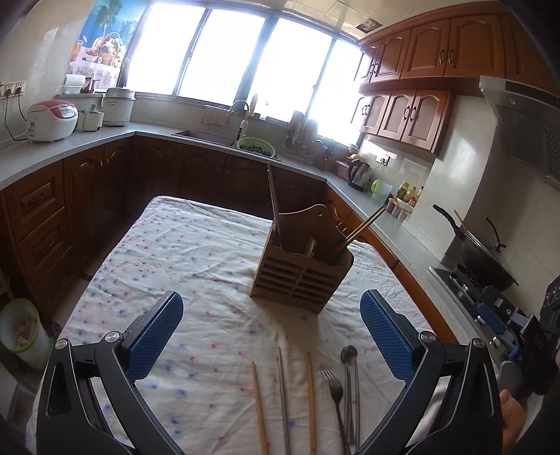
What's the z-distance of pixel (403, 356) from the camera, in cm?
6 centimeters
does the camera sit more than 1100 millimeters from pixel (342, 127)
yes
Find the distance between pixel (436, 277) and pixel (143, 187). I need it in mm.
1827 millimeters
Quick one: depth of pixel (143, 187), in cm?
141 centimeters
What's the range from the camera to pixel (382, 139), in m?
1.54 meters
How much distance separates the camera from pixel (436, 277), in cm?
60 centimeters
